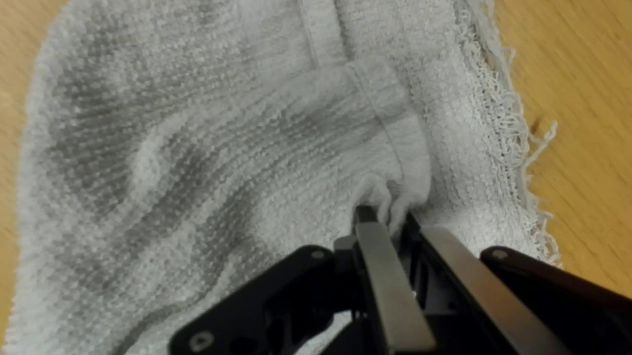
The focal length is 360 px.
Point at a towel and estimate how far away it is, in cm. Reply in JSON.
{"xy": [296, 148], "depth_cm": 16.8}
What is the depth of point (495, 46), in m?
0.157
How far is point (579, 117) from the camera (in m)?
0.162
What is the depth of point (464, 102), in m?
0.165
